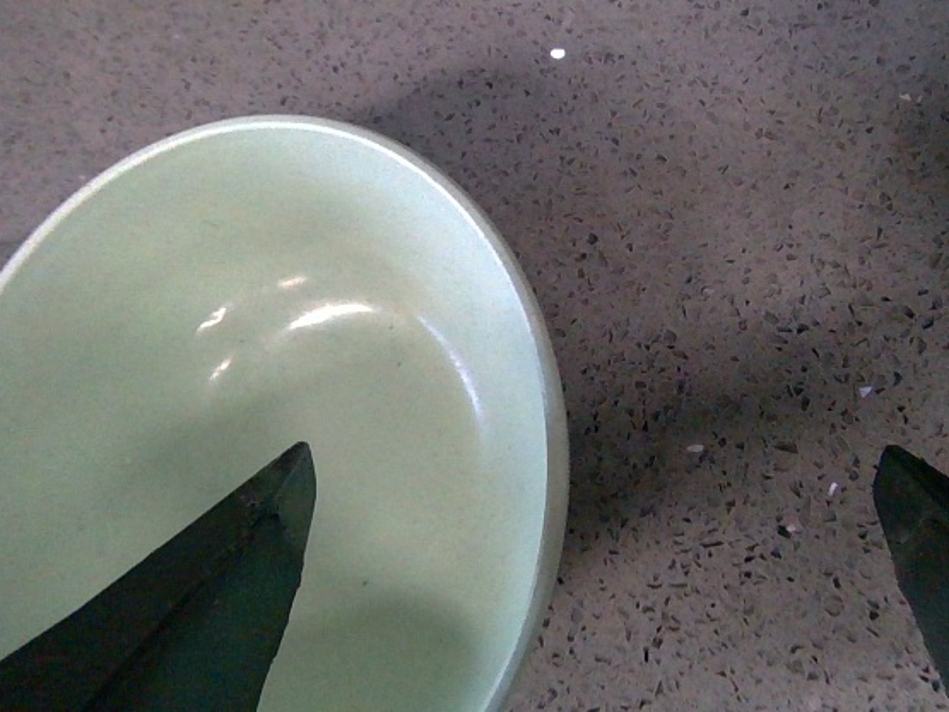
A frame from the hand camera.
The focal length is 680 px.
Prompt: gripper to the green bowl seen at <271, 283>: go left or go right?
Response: left

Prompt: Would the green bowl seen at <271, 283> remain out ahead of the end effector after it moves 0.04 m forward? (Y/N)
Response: Y.

